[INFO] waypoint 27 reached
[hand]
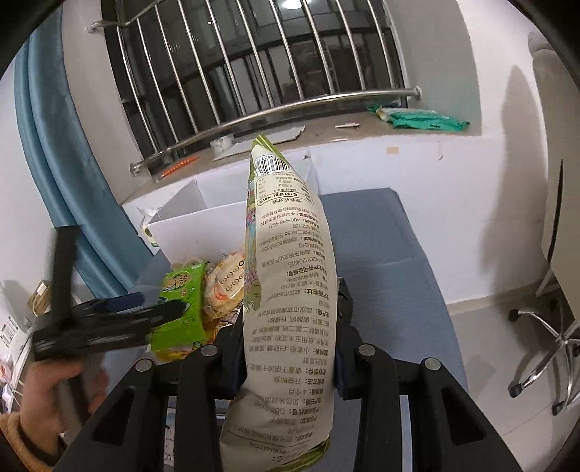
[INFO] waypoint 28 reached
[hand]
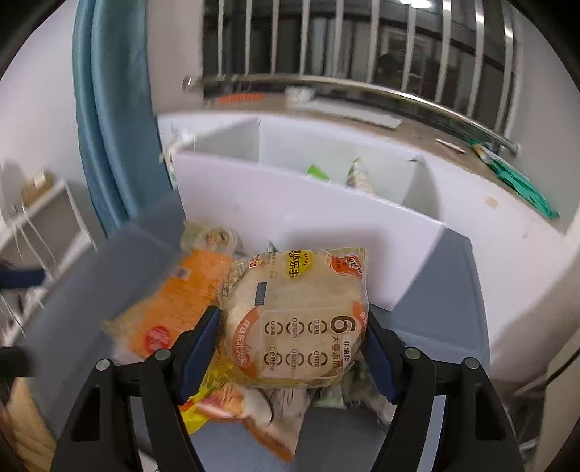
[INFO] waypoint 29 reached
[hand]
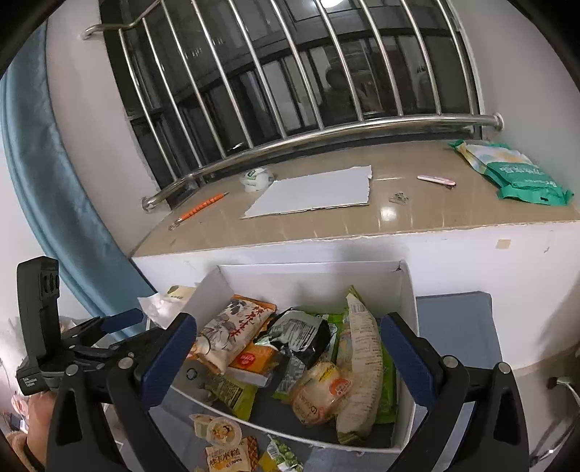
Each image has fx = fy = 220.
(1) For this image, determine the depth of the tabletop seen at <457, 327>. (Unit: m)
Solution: I'd estimate 0.243 meters.
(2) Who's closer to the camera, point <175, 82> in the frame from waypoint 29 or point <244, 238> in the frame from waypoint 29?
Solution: Point <244, 238> in the frame from waypoint 29, by the look of it.
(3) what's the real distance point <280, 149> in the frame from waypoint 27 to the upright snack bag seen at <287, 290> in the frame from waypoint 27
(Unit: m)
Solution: They're about 0.498 meters apart.
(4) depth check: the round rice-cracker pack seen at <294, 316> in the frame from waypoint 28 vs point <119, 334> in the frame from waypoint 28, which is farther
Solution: point <119, 334> in the frame from waypoint 28
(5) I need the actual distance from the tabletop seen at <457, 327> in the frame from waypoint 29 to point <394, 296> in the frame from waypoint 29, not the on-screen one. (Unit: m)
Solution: Straight line: 0.125 meters.
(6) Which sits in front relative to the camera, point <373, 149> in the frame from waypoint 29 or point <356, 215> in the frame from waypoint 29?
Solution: Pretty sure it's point <356, 215> in the frame from waypoint 29.
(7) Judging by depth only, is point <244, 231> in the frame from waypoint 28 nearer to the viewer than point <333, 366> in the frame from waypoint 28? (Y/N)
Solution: N
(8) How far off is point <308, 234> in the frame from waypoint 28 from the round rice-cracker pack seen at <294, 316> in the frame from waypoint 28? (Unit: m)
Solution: I get 0.123 meters.
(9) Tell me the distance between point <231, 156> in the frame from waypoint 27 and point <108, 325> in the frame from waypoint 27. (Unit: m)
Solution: 0.577 meters
